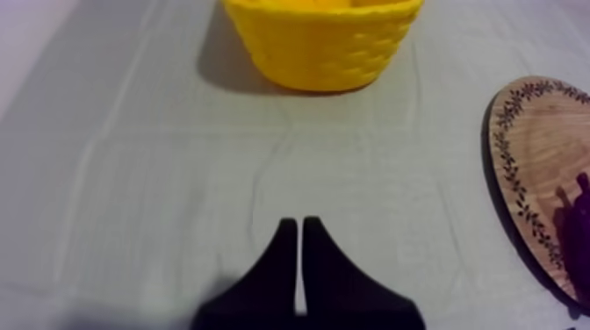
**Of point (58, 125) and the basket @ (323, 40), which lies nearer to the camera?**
The basket @ (323, 40).

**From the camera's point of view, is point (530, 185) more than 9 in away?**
Yes.

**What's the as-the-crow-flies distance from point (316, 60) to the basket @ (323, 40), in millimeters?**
28 mm.

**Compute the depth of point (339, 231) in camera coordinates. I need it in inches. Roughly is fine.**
11 in.

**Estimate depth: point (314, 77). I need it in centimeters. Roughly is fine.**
34 cm.

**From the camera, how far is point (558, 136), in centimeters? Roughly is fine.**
33 cm.

